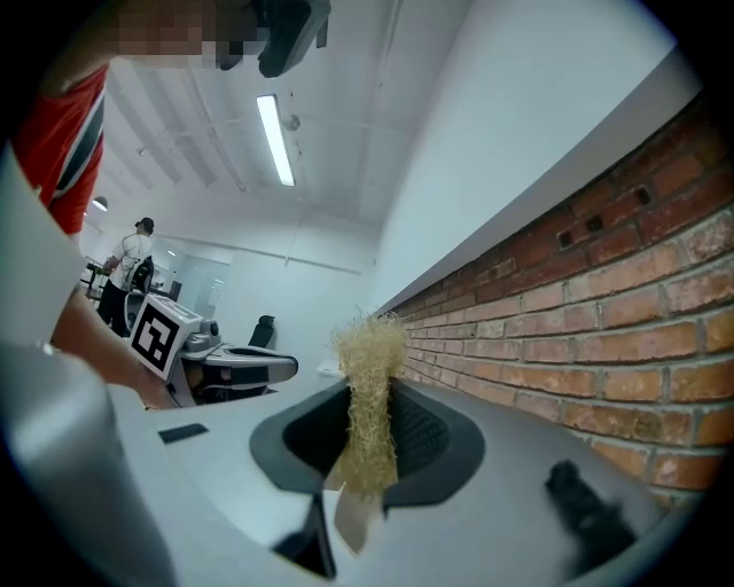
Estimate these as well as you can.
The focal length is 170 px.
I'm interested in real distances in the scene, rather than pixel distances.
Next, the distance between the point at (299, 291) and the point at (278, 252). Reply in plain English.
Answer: They're about 0.77 metres apart.
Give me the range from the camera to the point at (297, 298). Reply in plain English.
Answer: Roughly 2.51 metres.
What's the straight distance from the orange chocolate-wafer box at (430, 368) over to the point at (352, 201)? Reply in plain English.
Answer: I don't see an orange chocolate-wafer box.
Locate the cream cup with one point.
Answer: I can't tell, because I don't see any cream cup.
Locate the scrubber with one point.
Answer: (371, 396)
